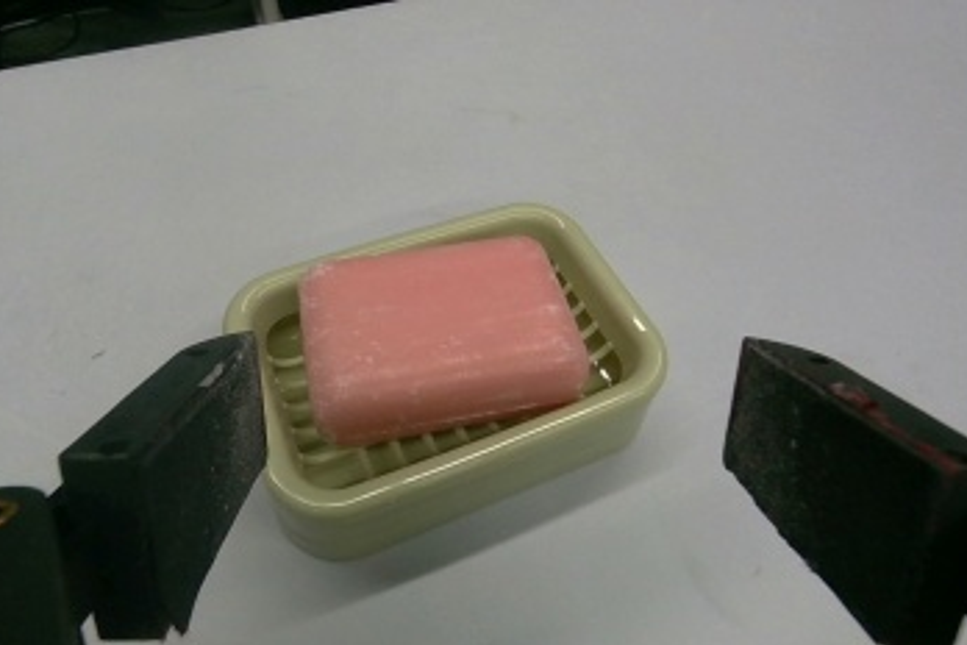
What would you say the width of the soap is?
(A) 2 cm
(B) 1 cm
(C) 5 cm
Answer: C
